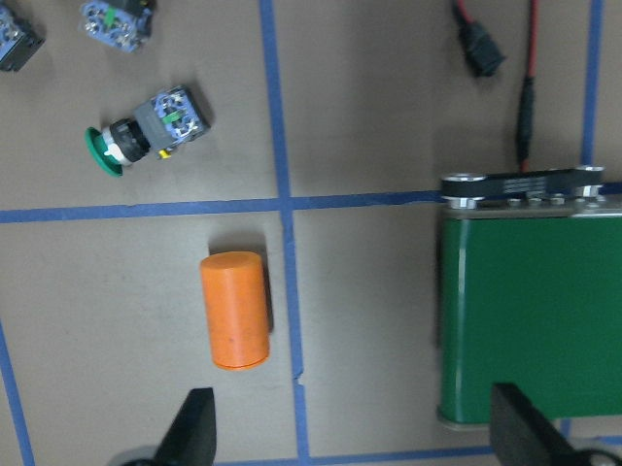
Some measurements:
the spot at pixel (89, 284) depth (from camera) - 359 mm
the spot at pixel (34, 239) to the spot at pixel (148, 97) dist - 142 mm
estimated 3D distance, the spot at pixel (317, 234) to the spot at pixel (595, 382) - 225 mm
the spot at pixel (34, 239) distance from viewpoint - 348 mm
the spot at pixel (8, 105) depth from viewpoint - 324 mm
